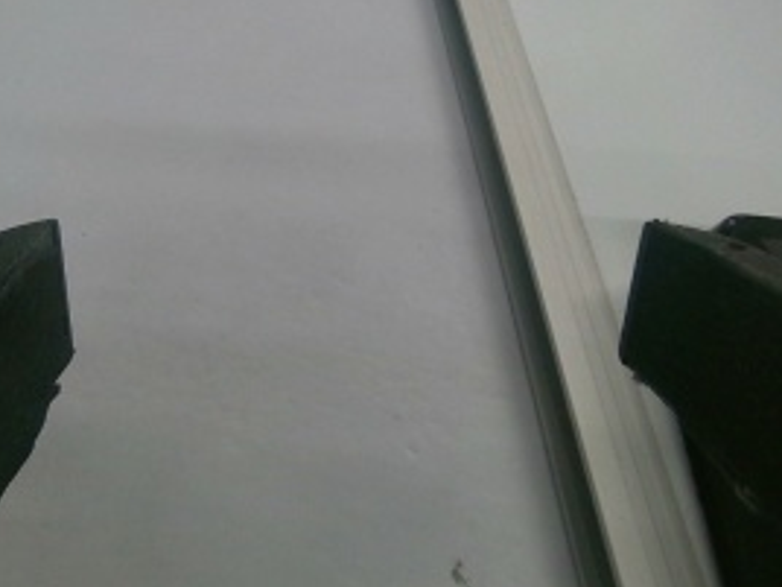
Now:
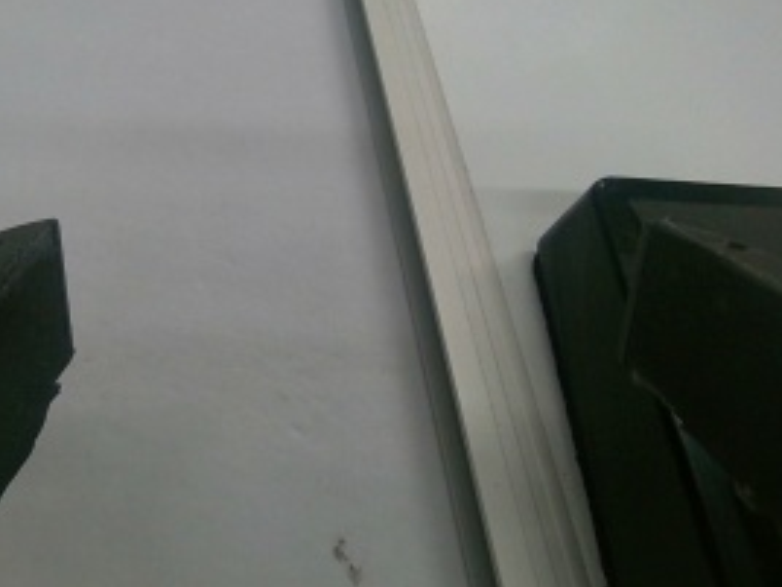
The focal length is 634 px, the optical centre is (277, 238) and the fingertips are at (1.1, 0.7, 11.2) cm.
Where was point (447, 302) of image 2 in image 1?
[563, 329]
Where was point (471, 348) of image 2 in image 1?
[589, 379]
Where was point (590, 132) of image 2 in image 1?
[708, 167]
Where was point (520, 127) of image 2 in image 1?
[628, 156]
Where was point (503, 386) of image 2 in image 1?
[622, 419]
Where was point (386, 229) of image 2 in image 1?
[493, 253]
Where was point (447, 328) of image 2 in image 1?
[564, 356]
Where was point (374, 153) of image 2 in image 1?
[477, 177]
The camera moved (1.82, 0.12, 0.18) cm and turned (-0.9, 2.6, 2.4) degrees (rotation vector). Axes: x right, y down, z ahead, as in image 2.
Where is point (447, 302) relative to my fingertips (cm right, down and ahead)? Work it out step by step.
Match in image 1: (563, 329)
Lens distortion: small
With the camera's turn undone = (563, 329) rotated by (0.9, -2.6, -2.4) degrees = (532, 306)
Disparity in x = 532 - 447 = 85 px
Pixels from centre = 532 - 277 = 255 px
Depth = (focal length × move right - pixels from centre × move ahead) / disparity = (634 × 1.82 - 255 × 0.18) / 85 = (1153.88 - 45.9) / 85 = 1107.98 / 85 = 13.0 cm
Right of the camera = (x - centre x) × depth / focal length = (447 - 277) × 13.0 / 634 = 3.5 cm
Down from the camera = (y - centre y) × depth / focal length = (302 - 238) × 13.0 / 634 = 1.3 cm
From the fingertips = (right, down, depth) - fingertips = (3.5, 1.3, 13.0) - (1.1, 0.7, 11.2) = (2.4, 0.6, 1.8) cm
Would the fingertips close on that exact spot? maybe
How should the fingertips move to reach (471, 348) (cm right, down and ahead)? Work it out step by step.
Match in image 1: (589, 379)
Lens distortion: small
With the camera's turn undone = (589, 379) rotated by (0.9, -2.6, -2.4) degrees = (558, 353)
Disparity in x = 558 - 471 = 87 px
Pixels from centre = 558 - 277 = 281 px
Depth = (focal length × move right - pixels from centre × move ahead) / disparity = (634 × 1.82 - 281 × 0.18) / 87 = (1153.88 - 50.58) / 87 = 1103.3 / 87 = 12.7 cm
Right of the camera = (x - centre x) × depth / focal length = (471 - 277) × 12.7 / 634 = 3.9 cm
Down from the camera = (y - centre y) × depth / focal length = (348 - 238) × 12.7 / 634 = 2.2 cm
From the fingertips = (right, down, depth) - fingertips = (3.9, 2.2, 12.7) - (1.1, 0.7, 11.2) = (2.8, 1.5, 1.5) cm
Would the fingertips close on that exact spot? no
